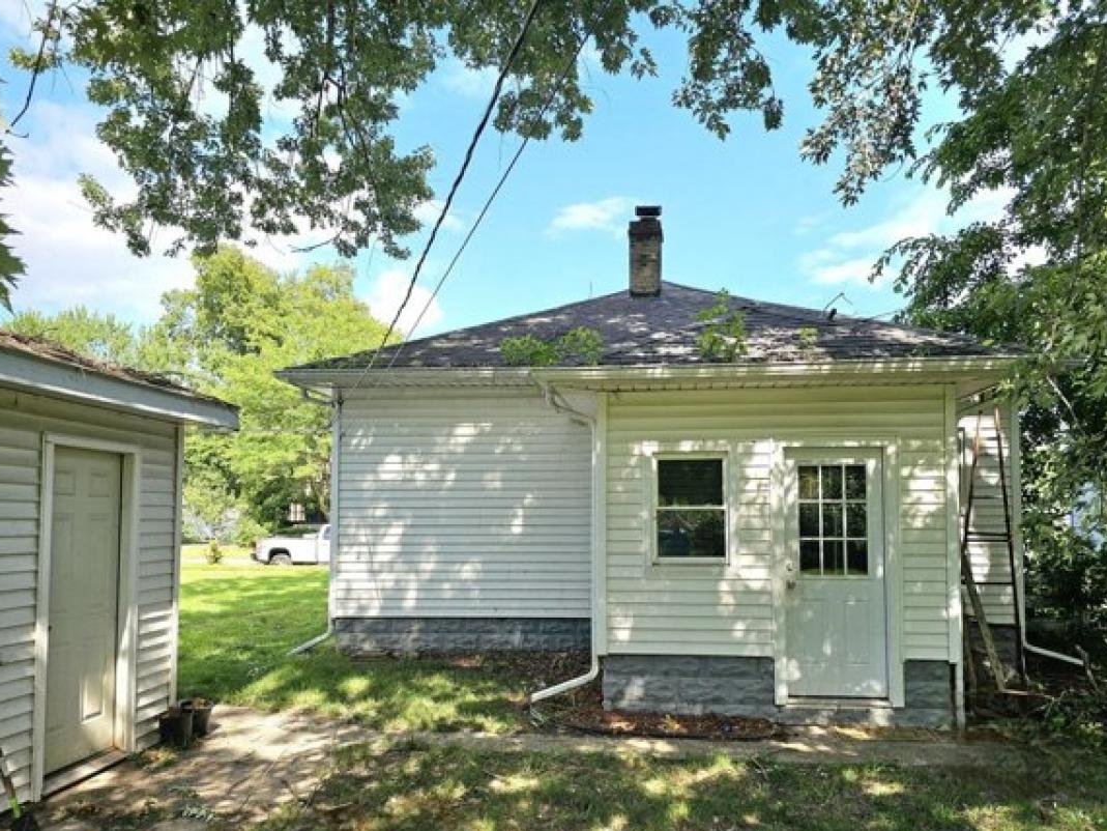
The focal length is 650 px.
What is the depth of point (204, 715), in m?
5.164
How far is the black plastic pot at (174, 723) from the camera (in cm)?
495.7
